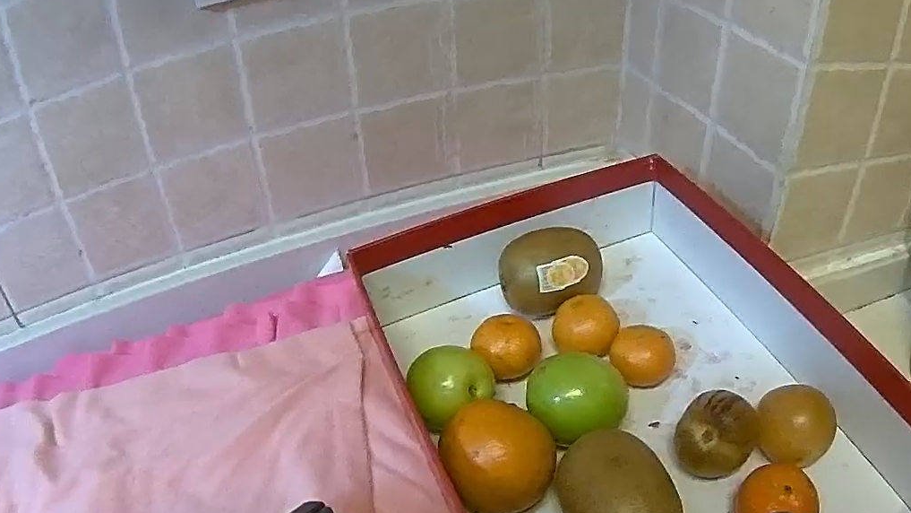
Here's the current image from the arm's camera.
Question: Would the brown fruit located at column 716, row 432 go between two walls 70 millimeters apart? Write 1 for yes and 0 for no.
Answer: 1

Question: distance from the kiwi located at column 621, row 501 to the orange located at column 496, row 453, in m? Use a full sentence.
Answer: Measured point to point, the kiwi located at column 621, row 501 and the orange located at column 496, row 453 are 0.060 meters apart.

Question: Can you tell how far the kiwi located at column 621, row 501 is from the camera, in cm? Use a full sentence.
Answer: The range from the camera to the kiwi located at column 621, row 501 is 28.6 centimeters.

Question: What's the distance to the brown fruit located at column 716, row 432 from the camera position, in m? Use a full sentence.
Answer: In this image, the depth of the brown fruit located at column 716, row 432 is roughly 0.324 meters.

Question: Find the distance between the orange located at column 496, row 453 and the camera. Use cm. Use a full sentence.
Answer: The distance from the camera to the orange located at column 496, row 453 is 30.2 centimeters.

